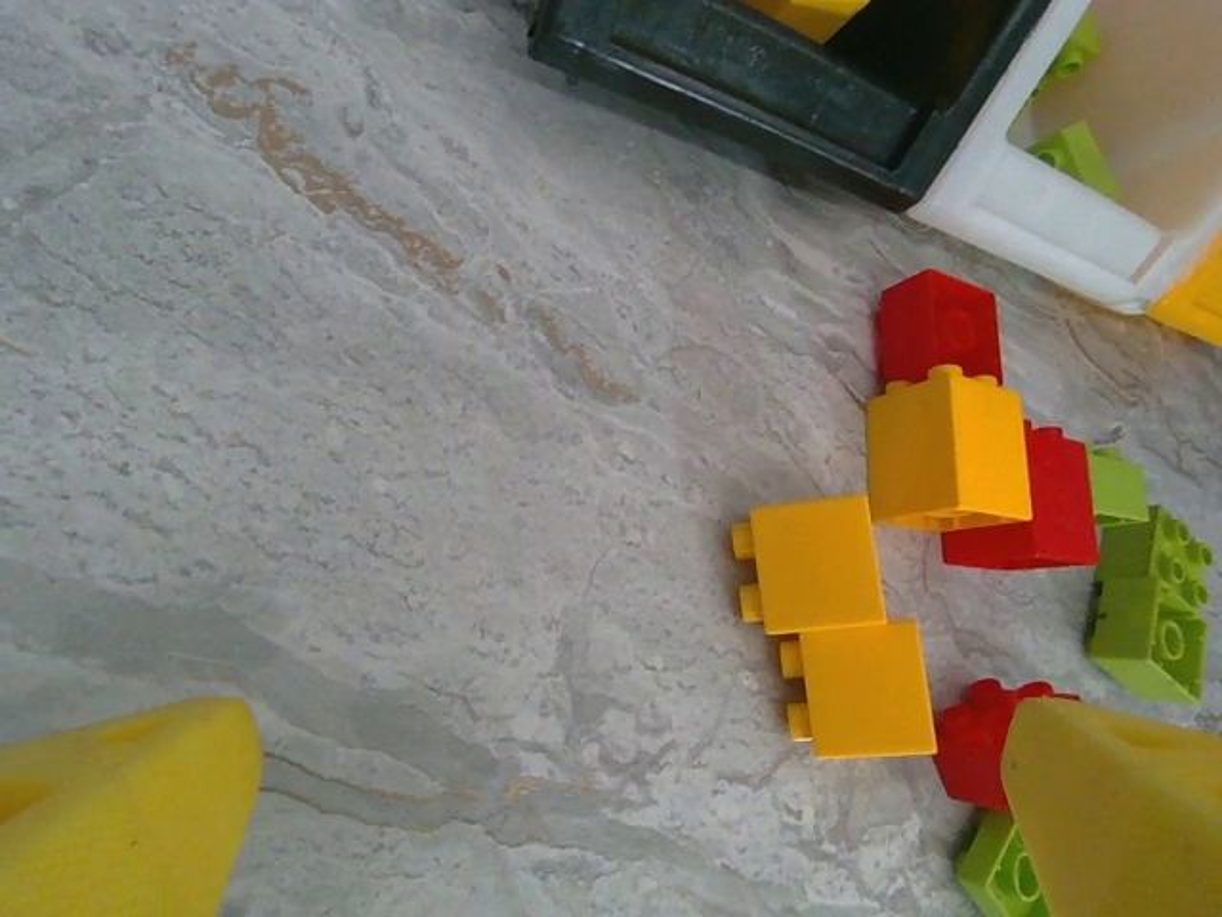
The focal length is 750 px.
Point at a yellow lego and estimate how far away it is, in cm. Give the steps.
Pixel: (944, 434)
Edge pixels: (869, 455), (1025, 440)
Size in pixels = √((1025 - 869)² + (455 - 440)²) = 157 px
Actual size ≈ 4.3 cm
Depth = focal length × actual size / size in pixels = 750 × 4.3 / 157 = 20.5 cm
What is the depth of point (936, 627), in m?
0.230
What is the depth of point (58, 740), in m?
0.077
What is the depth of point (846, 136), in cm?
19.9
